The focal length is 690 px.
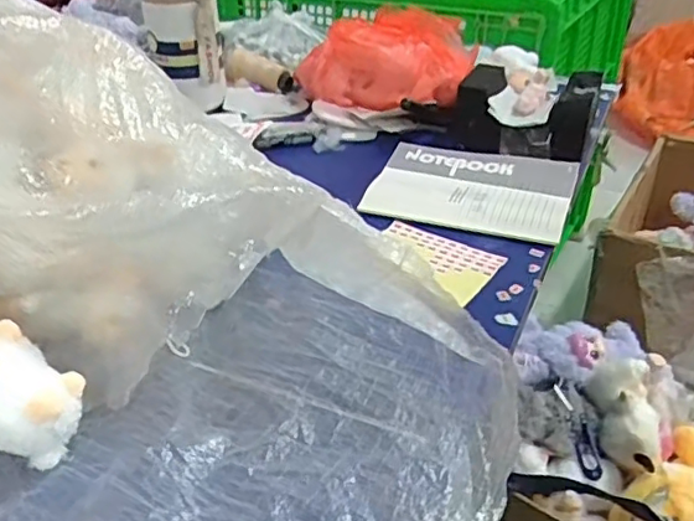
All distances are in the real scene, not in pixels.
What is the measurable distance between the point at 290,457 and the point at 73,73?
0.931ft

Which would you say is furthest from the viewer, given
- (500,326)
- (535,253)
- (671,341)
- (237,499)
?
(671,341)

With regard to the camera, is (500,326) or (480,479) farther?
(500,326)

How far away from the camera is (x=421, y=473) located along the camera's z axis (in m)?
0.42

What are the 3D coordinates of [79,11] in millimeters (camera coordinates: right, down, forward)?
(-397, -369, 1019)

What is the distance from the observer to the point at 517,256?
2.087ft

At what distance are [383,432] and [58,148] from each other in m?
0.29

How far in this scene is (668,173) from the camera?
1.46 meters

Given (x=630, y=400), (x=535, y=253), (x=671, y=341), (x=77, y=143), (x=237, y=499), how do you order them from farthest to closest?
(x=671, y=341) → (x=630, y=400) → (x=535, y=253) → (x=77, y=143) → (x=237, y=499)

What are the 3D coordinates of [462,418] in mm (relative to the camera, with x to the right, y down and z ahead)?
(77, 105, 458)

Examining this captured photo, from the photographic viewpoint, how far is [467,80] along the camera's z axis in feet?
2.75

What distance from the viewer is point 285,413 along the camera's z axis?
0.47 m

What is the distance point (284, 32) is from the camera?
1069 mm

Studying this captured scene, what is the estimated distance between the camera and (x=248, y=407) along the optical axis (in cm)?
47.0

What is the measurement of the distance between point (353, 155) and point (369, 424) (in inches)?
17.59

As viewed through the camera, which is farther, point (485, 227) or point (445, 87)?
point (445, 87)

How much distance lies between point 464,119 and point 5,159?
20.95 inches

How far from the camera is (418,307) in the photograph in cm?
43.8

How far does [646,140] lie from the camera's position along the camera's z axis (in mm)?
2015

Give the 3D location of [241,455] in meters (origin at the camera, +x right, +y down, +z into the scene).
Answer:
(-0.068, 0.126, 0.438)

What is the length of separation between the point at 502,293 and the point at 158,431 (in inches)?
11.98

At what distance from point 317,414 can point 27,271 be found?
0.703ft

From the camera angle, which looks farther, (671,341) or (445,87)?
(671,341)
